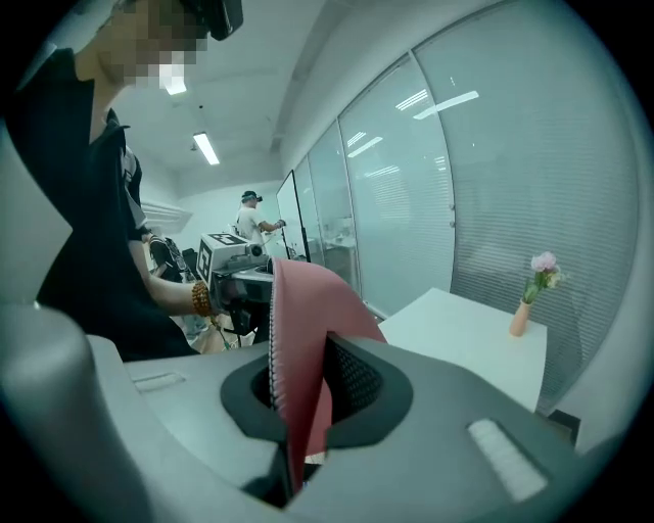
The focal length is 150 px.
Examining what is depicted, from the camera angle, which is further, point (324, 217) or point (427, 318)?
point (324, 217)

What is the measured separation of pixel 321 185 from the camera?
2207mm

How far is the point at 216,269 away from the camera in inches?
7.17

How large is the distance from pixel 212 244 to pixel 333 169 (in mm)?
1993

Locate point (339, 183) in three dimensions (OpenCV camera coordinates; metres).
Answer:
(0.169, -0.918, 1.782)

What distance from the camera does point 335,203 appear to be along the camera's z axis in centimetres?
199.6

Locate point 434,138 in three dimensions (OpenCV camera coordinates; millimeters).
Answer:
(685, -753, 701)

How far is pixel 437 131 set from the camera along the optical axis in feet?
2.17

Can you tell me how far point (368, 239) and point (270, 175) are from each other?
350.3 cm

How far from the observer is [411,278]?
120.2 centimetres

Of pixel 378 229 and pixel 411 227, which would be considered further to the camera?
pixel 378 229

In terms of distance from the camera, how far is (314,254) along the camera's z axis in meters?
3.23

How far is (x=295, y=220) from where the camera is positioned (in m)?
1.60

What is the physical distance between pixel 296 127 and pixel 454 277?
3299 millimetres

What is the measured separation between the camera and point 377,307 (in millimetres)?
1727

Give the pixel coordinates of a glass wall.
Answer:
[410,173]

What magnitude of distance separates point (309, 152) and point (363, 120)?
4.490ft

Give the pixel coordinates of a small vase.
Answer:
(521, 317)

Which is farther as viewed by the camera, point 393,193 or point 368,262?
point 368,262
